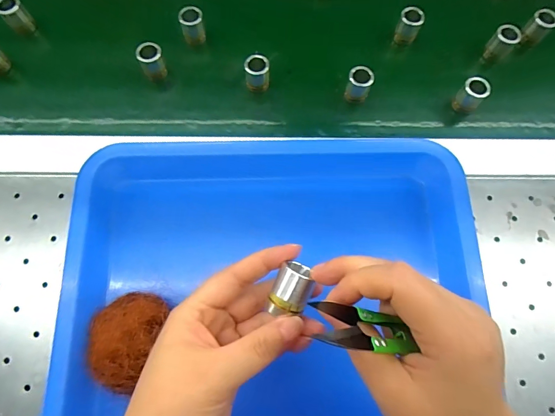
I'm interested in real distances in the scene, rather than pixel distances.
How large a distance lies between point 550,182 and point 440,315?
0.269m

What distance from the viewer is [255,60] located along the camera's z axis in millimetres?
337

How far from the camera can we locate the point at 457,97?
0.352m

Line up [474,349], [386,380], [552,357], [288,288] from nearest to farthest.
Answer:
[474,349], [386,380], [288,288], [552,357]

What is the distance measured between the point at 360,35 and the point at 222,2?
16.2 cm

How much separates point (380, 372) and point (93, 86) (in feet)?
1.239

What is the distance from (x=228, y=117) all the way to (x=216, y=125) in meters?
0.016

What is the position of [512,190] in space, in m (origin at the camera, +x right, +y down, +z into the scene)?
(0.220, -0.016, 0.329)

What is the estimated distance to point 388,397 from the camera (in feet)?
0.544

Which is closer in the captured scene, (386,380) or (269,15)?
(386,380)

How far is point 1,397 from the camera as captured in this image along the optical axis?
27.3 centimetres

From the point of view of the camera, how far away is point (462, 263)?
284 millimetres

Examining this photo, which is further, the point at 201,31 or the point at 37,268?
the point at 201,31

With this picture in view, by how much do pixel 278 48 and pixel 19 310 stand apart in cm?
34.8

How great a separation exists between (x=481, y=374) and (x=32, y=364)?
1.031 ft

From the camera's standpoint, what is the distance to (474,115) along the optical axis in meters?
0.363

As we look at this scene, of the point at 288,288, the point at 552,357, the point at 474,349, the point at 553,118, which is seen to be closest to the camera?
the point at 474,349

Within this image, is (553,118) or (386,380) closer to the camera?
(386,380)

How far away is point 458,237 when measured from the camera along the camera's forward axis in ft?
0.944

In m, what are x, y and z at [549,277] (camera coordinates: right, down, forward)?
(0.239, 0.061, 0.310)

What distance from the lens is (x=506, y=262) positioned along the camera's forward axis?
1.027ft

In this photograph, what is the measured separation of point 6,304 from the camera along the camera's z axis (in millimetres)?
291

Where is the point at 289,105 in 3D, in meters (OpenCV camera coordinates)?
(0.012, -0.106, 0.362)
